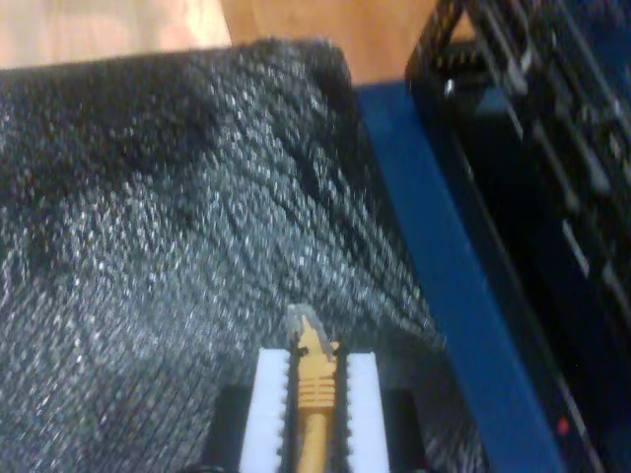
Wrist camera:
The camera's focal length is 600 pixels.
Q1. Along the viewing direction, how far away is the spot at column 280, row 220?
A. 47.0 centimetres
B. 224.1 centimetres
C. 21.5 centimetres
D. 102.6 centimetres
A1. A. 47.0 centimetres

Q2. Length of the straight line joining the spot at column 62, row 260 and the spot at column 169, row 246?
A. 1.6 centimetres
B. 3.5 centimetres
C. 15.5 centimetres
D. 7.3 centimetres
A2. D. 7.3 centimetres

Q3. Is the spot at column 62, row 260 in excess of 68 centimetres from the lens?
A. No
B. Yes
A3. A. No

Q4. What's the camera's distance to the spot at column 414, row 212?
A. 16.4 centimetres
B. 29.2 centimetres
C. 51.9 centimetres
D. 92.1 centimetres
A4. C. 51.9 centimetres

Q5. Depth to the spot at column 87, row 457, please.
A. 38.9 centimetres
B. 26.0 centimetres
C. 17.4 centimetres
A5. A. 38.9 centimetres

Q6. i need the depth for the spot at column 321, row 214
A. 100.1 centimetres
B. 439.0 centimetres
C. 47.8 centimetres
D. 209.7 centimetres
A6. C. 47.8 centimetres

Q7. What depth would a depth sensor at the camera report for the spot at column 169, row 246?
A. 86.8 centimetres
B. 44.7 centimetres
A7. B. 44.7 centimetres

Q8. Please report the distance between the lens and the spot at column 540, row 278.
A. 97.4 centimetres
B. 383.2 centimetres
C. 193.2 centimetres
D. 49.1 centimetres
A8. D. 49.1 centimetres

